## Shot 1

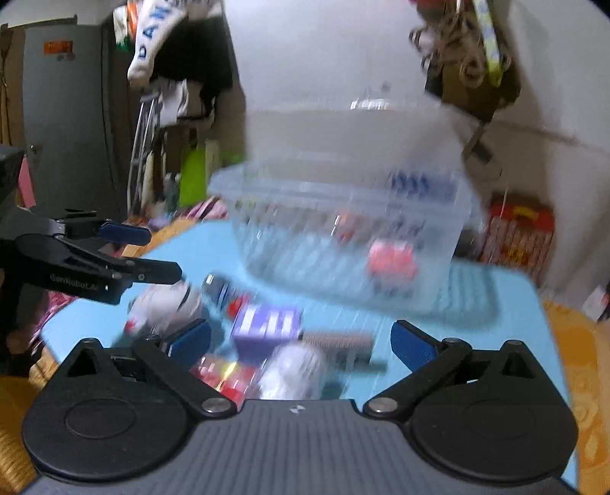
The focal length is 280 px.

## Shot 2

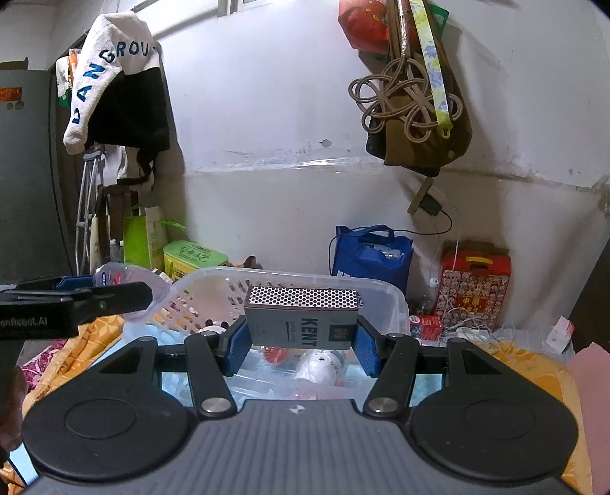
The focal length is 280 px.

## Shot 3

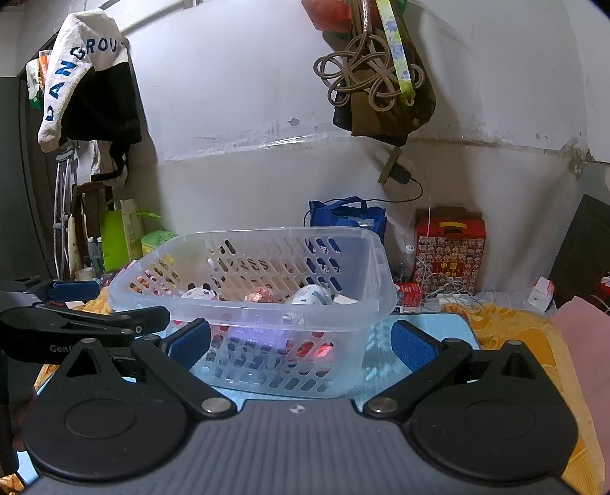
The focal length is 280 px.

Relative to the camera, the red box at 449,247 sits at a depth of 35.4 inches.
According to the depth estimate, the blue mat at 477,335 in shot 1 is 9.6 inches from the camera.
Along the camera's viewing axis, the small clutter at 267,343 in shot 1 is 8.2 inches out.
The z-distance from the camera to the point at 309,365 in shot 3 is 9.5 inches.
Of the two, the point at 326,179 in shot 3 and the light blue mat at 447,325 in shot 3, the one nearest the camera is the light blue mat at 447,325 in shot 3.
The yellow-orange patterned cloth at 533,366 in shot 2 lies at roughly 21.0 inches from the camera.
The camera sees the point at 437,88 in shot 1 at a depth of 24.1 inches.
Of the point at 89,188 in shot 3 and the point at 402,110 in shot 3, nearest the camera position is the point at 402,110 in shot 3.
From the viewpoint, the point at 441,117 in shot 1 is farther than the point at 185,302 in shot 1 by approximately 22.5 inches.
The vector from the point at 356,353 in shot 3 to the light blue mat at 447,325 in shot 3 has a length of 7.5 inches.
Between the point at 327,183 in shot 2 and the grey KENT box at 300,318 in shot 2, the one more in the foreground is the grey KENT box at 300,318 in shot 2.
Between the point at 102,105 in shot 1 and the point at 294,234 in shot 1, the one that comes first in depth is the point at 294,234 in shot 1.
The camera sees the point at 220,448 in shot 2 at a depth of 1.7 inches.
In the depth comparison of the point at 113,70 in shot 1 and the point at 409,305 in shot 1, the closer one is the point at 409,305 in shot 1.
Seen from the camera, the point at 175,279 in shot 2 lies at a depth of 43.0 inches.
